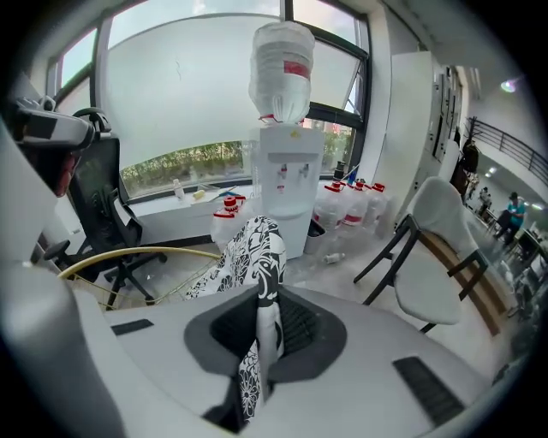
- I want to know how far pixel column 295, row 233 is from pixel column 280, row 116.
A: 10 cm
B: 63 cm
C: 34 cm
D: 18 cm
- B: 63 cm
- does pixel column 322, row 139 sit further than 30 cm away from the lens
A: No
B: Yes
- B: Yes
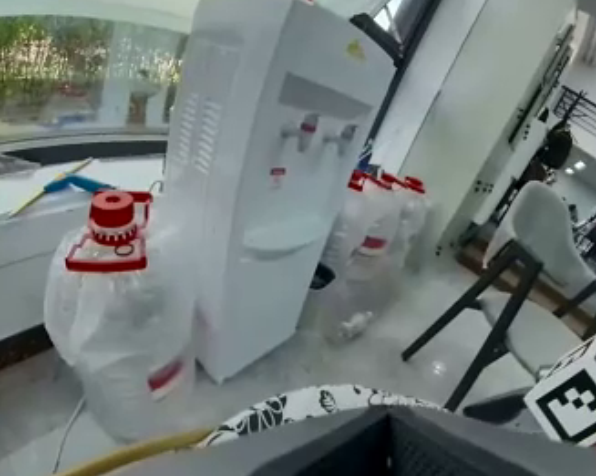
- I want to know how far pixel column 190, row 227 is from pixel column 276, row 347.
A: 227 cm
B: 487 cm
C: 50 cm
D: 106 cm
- C: 50 cm
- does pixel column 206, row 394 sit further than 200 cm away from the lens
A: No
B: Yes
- A: No
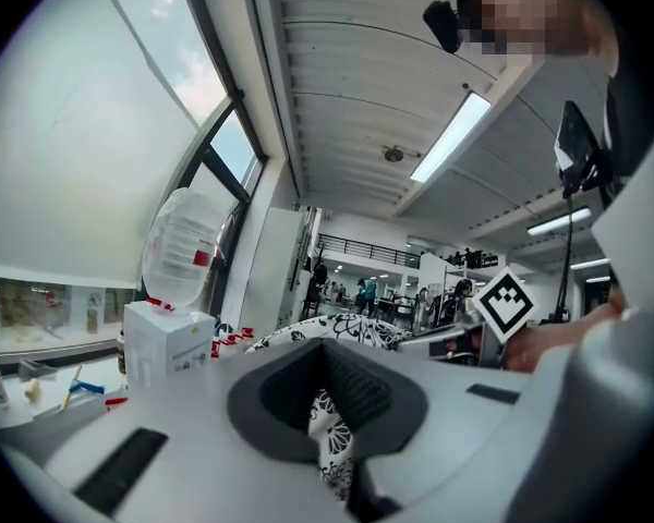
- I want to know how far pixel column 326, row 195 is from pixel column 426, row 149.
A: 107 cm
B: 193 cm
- B: 193 cm
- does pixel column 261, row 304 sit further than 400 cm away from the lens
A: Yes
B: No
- B: No
